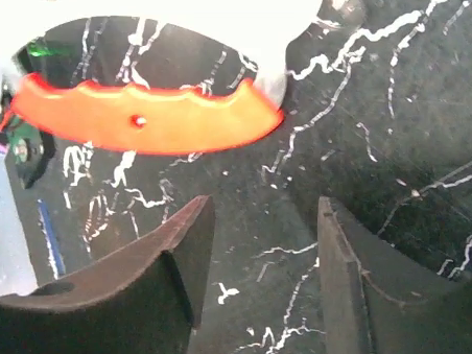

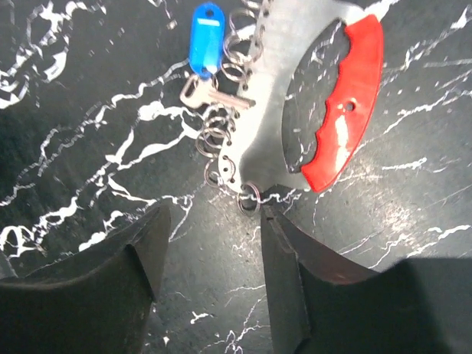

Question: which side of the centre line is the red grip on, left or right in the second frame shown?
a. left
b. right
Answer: b. right

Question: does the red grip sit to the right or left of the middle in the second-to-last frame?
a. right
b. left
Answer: b. left

